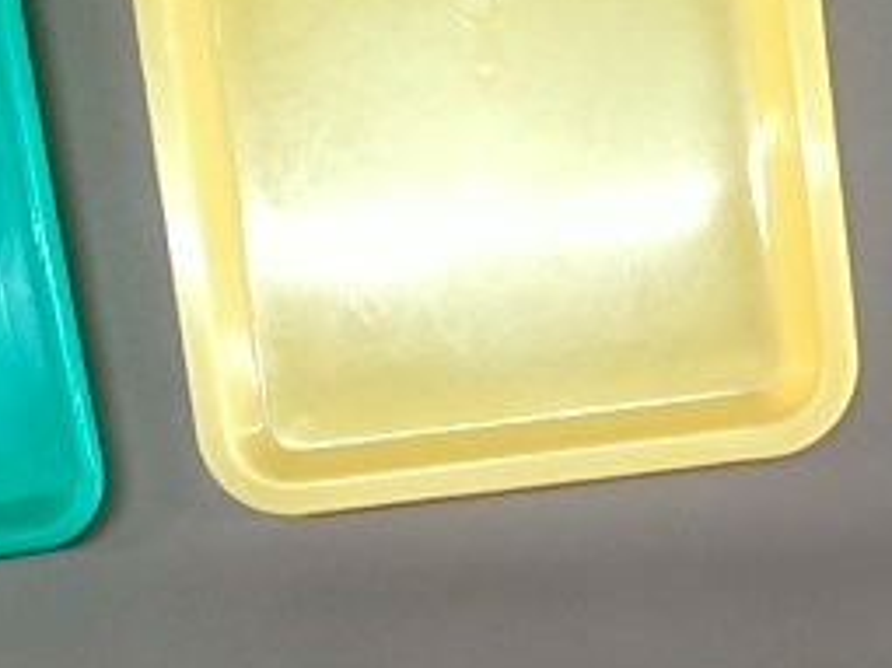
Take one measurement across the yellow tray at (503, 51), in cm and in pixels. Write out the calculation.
Actual span ≈ 26.3 cm
Opposite edges: (150, 92), (820, 15)
Apparent span = √((820 - 150)² + (92 - 15)²) = 674 px
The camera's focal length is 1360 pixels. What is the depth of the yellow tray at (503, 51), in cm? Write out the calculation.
Depth = focal length × actual span / apparent span = 1360 × 26.3 / 674 = 53.1 cm
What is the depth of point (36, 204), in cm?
53.8
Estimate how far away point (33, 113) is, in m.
0.53
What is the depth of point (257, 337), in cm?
55.9
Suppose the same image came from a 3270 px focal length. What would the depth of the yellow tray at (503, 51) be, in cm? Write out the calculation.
Depth = focal length × actual span / apparent span = 3270 × 26.3 / 674 = 127.6 cm
